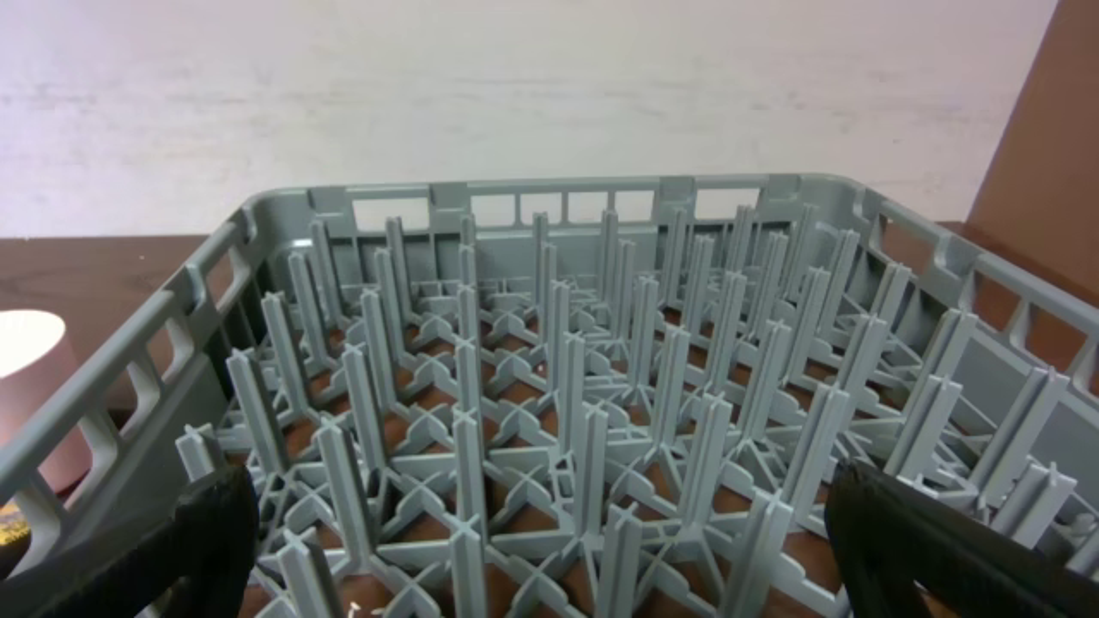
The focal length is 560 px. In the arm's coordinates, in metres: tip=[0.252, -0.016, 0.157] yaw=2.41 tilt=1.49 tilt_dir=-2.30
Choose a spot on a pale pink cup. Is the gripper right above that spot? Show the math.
Pale pink cup: pixel (36, 351)
Spot straight below the gripper: below the picture
Error right in the picture: about -0.252 m
Error up in the picture: about 0.158 m
Picture right, in the arm's axes = (cos(yaw), sin(yaw)) = (cos(2.41), sin(2.41)) = (-0.744, 0.668)
Picture up, in the arm's axes = (-sin(yaw), cos(yaw)) = (-0.668, -0.744)
Move = error right * picture right + error up * picture up = -0.252 * (-0.744, 0.668) + 0.158 * (-0.668, -0.744) = (0.082, -0.286) m
Goal = tip + move = (0.252, -0.016) + (0.082, -0.286) = (0.334, -0.302) m
Length of the move = sqrt(0.082^2 + (-0.286)^2) = 0.298 m
Lined up (within 0.02 m)? 0.298 >= 0.02, so no
